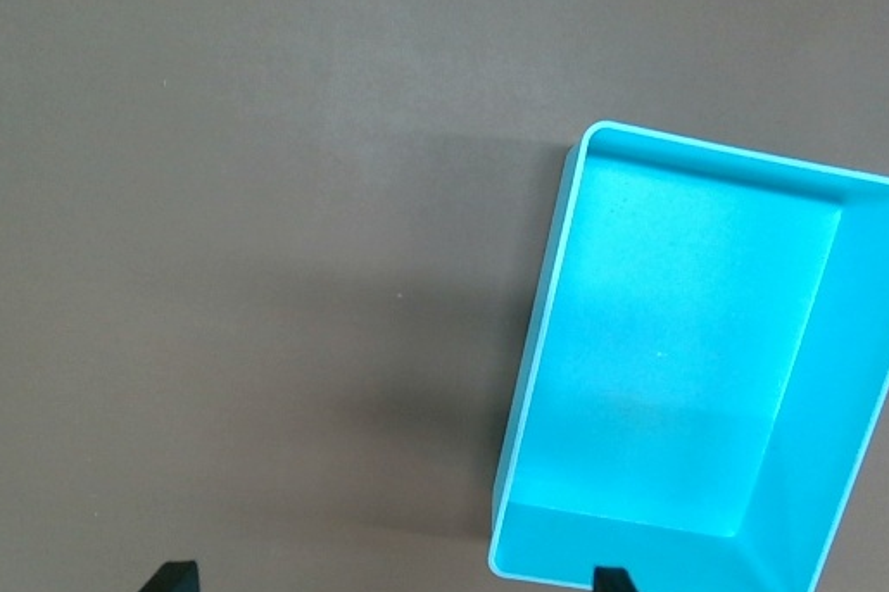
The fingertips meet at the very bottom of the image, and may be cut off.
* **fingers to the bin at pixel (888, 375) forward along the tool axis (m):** 0.277
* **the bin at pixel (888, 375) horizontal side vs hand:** right
